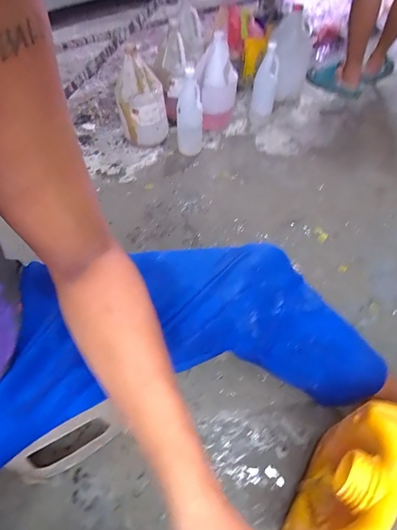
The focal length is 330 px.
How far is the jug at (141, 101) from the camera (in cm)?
108.1
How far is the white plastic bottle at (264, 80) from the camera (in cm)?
126.9
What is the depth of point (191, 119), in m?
1.044
